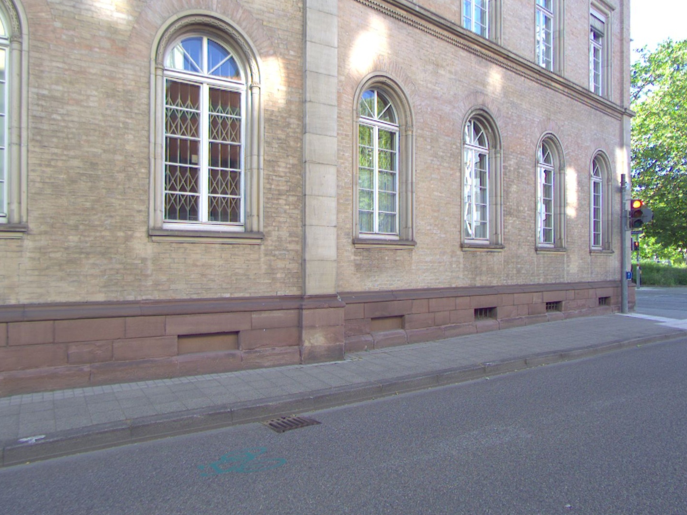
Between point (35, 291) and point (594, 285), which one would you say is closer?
point (35, 291)

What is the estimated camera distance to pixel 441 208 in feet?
31.2

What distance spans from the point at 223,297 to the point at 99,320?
5.12ft

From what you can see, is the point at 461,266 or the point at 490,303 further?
the point at 490,303

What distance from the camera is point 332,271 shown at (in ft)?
24.4

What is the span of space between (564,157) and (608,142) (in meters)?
3.01

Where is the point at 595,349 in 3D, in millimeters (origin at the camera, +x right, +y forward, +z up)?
(4585, 9074, -1616)

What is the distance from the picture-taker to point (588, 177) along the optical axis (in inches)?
573

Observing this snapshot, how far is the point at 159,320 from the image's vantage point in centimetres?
578

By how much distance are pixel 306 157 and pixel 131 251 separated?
109 inches

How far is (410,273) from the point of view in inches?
351

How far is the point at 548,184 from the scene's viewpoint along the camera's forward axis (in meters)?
12.9

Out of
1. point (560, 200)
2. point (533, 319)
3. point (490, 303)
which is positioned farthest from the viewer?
point (560, 200)

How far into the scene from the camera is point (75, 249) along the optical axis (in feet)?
17.4

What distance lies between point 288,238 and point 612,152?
12.6 meters

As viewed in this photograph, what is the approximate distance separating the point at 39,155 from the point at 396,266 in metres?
5.79

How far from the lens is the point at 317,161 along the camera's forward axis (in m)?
6.99

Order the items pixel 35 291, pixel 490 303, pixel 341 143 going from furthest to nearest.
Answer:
pixel 490 303
pixel 341 143
pixel 35 291

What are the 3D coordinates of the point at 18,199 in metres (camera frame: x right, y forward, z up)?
(-3.61, 4.99, 0.62)

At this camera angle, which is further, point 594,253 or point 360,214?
point 594,253

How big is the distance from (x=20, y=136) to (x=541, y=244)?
36.3ft

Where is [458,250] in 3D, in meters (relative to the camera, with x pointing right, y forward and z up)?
(2.32, 9.85, 0.14)

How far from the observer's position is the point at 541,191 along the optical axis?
1312 centimetres
